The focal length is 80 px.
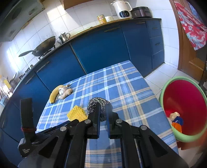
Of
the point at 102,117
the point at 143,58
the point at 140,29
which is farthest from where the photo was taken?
the point at 143,58

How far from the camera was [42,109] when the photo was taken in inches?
25.85

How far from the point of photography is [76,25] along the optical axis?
799 millimetres

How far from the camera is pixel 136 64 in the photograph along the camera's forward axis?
0.836 m

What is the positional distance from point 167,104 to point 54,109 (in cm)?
57.0

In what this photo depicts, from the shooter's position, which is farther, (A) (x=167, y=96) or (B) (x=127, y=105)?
(A) (x=167, y=96)

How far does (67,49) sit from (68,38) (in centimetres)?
43.6

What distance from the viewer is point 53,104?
370 millimetres

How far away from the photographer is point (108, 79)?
0.344m

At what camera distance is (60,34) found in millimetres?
785

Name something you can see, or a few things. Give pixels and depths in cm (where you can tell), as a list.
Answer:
- yellow sleeve (77,114): 24.4 cm
- grey steel-wool scouring ball (99,103)

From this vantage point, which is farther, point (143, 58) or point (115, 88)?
point (143, 58)

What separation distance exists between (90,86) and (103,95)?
0.316 ft

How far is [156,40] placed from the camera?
0.769 metres

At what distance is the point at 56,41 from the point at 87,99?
0.982m

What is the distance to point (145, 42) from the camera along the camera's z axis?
2.399 feet

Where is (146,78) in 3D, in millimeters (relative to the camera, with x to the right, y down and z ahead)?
(609, -95, 993)

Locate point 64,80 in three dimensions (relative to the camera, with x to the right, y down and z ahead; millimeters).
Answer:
(-331, -48, 627)
